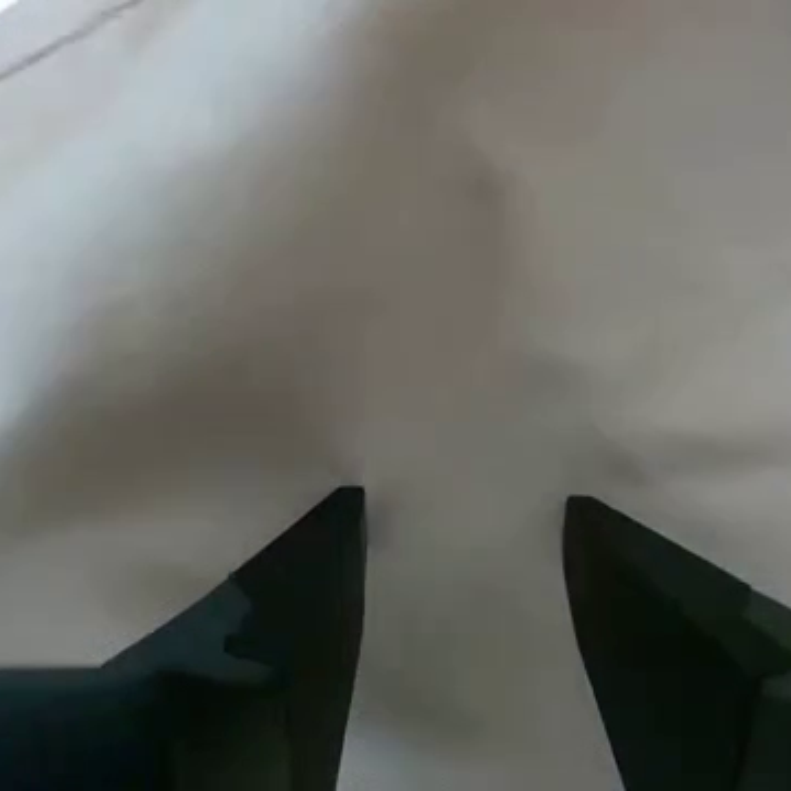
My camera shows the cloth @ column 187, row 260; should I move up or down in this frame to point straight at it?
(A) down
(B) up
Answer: (B)
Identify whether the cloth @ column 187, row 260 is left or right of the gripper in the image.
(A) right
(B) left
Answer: (B)
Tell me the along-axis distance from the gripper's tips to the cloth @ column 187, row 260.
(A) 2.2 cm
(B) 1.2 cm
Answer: (A)
